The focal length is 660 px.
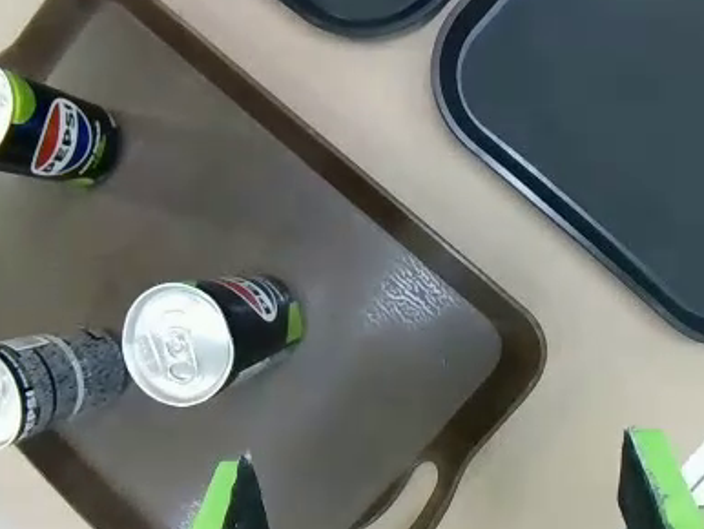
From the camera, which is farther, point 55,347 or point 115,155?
point 115,155

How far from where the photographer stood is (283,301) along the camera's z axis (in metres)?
0.36

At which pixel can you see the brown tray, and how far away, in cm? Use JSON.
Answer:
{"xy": [431, 362], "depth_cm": 37.2}

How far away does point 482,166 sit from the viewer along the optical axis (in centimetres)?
36.7

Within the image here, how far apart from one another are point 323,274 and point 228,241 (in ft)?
0.20

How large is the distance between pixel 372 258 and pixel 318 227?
0.119ft

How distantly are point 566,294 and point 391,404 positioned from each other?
0.12 metres

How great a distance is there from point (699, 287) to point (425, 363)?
16.6 cm

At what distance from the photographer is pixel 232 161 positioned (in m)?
0.39

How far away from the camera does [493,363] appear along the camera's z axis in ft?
1.20

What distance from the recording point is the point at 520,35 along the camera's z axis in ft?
1.18

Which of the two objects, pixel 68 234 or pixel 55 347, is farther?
pixel 68 234

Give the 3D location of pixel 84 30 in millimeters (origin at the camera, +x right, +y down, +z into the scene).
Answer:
(-183, -156, 405)

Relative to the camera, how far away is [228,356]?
0.27 meters

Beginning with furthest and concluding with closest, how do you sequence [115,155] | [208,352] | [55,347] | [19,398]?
[115,155] → [55,347] → [19,398] → [208,352]

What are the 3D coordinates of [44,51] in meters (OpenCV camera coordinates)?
(-0.212, -0.143, 0.404)

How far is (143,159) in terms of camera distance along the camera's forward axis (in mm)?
398

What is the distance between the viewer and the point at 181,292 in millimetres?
269
